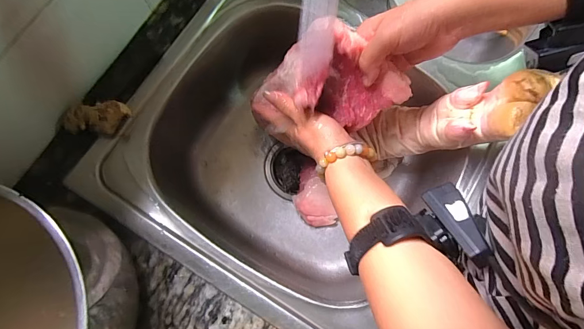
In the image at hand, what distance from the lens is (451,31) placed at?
1.033 ft

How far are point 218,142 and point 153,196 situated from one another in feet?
0.570

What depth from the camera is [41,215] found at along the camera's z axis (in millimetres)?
254

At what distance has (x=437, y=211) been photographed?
0.287 m

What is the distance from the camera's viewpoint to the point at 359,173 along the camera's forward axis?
323 mm

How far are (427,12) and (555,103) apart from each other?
0.541 ft

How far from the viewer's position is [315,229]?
52.7cm

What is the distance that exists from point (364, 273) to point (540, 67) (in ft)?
0.823

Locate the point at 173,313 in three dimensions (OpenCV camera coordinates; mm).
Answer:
(-128, 161, 364)

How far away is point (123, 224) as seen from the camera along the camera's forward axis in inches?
14.95

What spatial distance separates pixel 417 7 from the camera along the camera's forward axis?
1.002 feet

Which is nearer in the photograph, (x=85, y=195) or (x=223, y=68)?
(x=85, y=195)

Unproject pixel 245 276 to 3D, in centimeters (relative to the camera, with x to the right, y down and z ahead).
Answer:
(-5.1, 12.5, 37.4)

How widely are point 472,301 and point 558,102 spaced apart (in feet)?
0.463

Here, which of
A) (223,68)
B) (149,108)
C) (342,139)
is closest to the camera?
(342,139)

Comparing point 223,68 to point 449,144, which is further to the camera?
point 223,68

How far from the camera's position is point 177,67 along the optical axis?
1.393ft

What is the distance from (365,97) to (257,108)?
13.8cm

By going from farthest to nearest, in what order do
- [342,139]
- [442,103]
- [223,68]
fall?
[223,68], [442,103], [342,139]

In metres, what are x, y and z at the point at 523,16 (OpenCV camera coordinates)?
(0.205, -0.131, 0.299)

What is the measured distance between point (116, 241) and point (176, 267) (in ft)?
0.232

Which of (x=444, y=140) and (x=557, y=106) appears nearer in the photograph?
(x=557, y=106)

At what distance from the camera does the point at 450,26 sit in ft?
1.017
